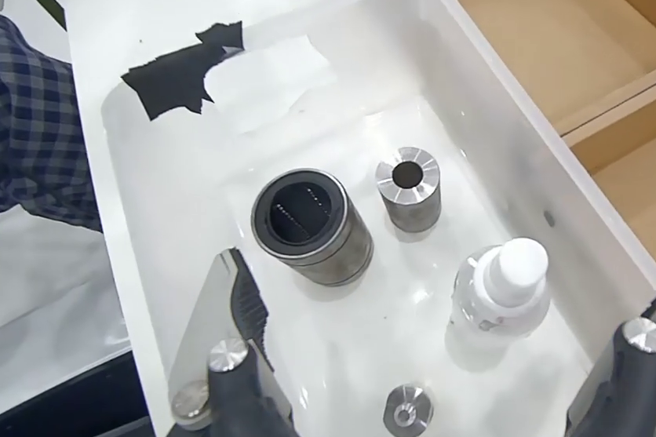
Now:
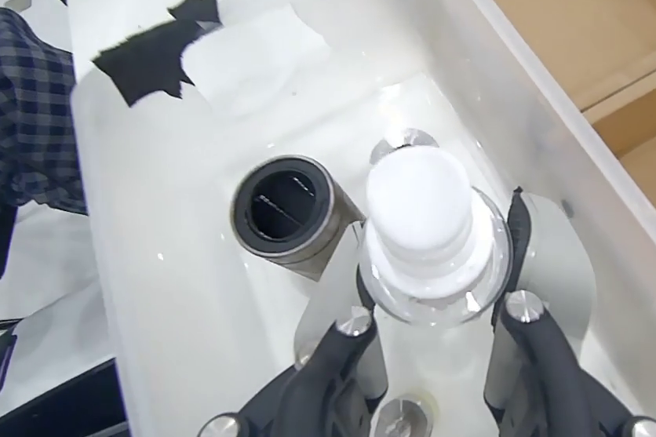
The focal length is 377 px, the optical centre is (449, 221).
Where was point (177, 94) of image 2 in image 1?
[197, 110]
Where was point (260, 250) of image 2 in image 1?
[280, 253]
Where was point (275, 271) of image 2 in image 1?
[281, 271]
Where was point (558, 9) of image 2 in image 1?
[538, 43]
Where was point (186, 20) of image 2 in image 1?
[212, 44]
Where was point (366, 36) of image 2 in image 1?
[370, 63]
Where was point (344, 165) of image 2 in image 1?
[347, 177]
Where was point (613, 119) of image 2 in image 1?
[586, 143]
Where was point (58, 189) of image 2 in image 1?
[46, 195]
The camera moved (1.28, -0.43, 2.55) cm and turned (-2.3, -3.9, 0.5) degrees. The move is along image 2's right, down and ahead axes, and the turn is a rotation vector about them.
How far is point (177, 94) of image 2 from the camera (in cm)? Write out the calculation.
Match in image 1: (197, 110)
Lens distortion: small
Corrected for the turn = (197, 110) rotated by (2.3, 3.9, -0.5) degrees = (229, 100)
Parallax in x = 229 - 177 = 52 px
Pixels from centre = 229 - 449 = -220 px
Depth = (focal length * move right - pixels from centre * move ahead) / parallax = (377 * 1.28 - (-220) * 2.55) / 52 = (482.56 - (-561)) / 52 = 1043.56 / 52 = 20.1 cm
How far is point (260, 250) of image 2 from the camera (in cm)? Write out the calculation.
Match in image 1: (280, 253)
Lens distortion: small
Corrected for the turn = (280, 253) rotated by (2.3, 3.9, -0.5) degrees = (311, 238)
Parallax in x = 311 - 260 = 51 px
Pixels from centre = 311 - 449 = -138 px
Depth = (focal length * move right - pixels from centre * move ahead) / parallax = (377 * 1.28 - (-138) * 2.55) / 51 = (482.56 - (-351.9)) / 51 = 834.46 / 51 = 16.4 cm
